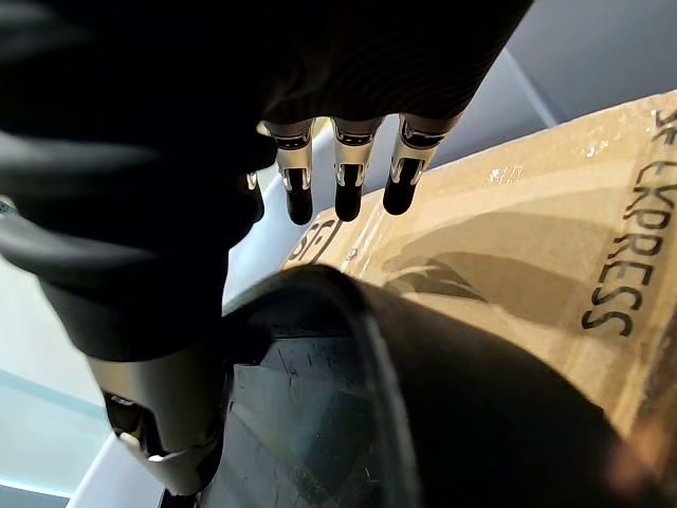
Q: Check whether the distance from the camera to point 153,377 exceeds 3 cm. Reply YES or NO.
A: YES
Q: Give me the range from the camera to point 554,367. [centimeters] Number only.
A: 9.8
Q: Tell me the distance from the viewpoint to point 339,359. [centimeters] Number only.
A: 12.0
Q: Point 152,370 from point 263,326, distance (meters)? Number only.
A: 0.061
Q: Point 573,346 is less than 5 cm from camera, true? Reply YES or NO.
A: NO
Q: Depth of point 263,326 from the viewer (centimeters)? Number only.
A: 12.5
